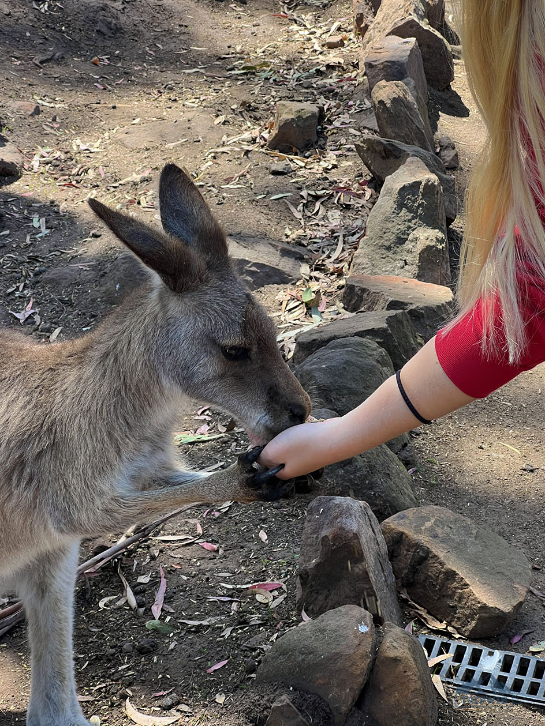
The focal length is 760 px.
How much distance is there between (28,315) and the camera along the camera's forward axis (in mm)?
4513

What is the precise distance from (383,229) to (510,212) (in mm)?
2595

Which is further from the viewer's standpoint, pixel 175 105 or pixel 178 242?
pixel 175 105

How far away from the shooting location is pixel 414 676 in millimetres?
1986

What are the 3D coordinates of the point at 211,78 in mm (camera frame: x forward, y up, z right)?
(7170, 2686, -580)

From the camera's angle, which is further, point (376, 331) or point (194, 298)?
point (376, 331)

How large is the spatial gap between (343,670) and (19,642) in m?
1.47

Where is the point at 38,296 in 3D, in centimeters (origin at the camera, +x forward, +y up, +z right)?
(466, 41, -143)

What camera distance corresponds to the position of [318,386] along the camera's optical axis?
3.13 m

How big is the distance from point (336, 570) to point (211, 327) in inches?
33.7

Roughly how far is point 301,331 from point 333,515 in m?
1.76

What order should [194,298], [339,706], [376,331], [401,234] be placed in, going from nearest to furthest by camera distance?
[339,706], [194,298], [376,331], [401,234]

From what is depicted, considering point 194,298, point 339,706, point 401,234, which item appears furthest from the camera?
point 401,234

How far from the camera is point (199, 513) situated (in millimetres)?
3211

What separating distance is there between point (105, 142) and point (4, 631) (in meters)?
4.32

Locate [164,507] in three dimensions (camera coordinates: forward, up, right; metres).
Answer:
(2.27, -0.43, -0.32)

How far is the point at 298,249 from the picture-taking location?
4818 millimetres

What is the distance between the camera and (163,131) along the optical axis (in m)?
6.17

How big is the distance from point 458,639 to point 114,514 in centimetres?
118

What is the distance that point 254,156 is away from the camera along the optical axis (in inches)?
229

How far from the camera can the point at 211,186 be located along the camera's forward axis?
17.9ft

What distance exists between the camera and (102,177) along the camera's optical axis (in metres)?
5.68
